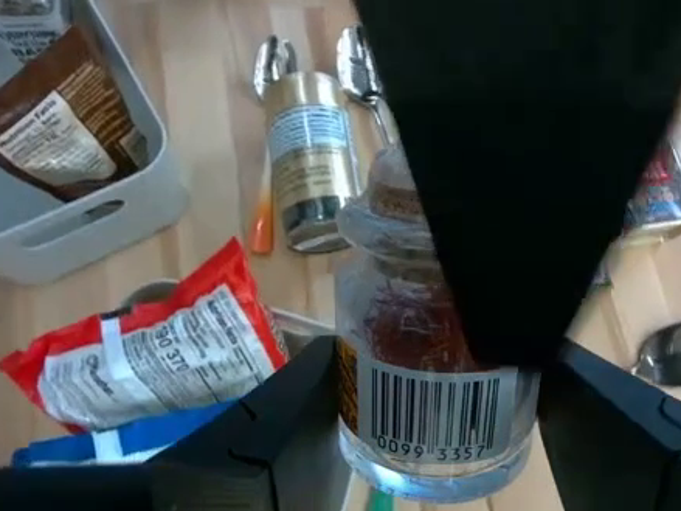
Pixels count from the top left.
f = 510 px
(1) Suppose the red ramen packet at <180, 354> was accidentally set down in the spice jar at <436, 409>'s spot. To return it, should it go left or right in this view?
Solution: left
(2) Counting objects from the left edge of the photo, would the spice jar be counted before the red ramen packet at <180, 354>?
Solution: no
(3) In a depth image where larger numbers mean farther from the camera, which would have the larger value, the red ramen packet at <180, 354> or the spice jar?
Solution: the red ramen packet
